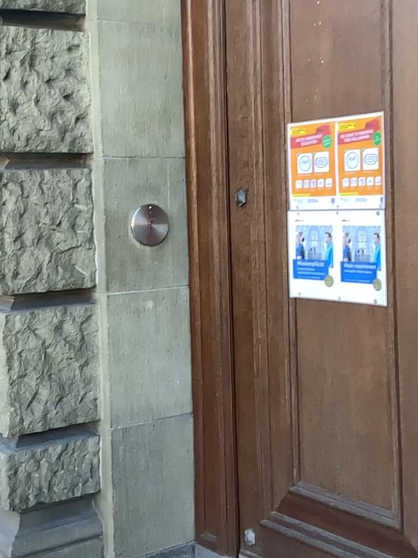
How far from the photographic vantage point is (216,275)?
11.3ft

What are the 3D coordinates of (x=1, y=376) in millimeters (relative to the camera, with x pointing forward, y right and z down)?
(3206, -743, 348)

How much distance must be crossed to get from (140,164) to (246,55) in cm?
57

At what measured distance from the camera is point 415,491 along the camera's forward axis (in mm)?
2811

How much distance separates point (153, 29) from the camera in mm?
3352

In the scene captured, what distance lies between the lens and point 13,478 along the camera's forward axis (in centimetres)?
327

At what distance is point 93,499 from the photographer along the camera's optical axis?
3421mm

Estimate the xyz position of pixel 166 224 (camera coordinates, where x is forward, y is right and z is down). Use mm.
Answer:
(3439, -165, -211)

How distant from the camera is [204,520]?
363 centimetres

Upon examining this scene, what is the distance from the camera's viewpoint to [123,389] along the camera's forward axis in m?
3.43

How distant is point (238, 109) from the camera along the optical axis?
329 centimetres

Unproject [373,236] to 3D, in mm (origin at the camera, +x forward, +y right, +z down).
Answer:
(2853, 520, -134)

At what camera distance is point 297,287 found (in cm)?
316

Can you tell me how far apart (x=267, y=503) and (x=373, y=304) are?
94 cm
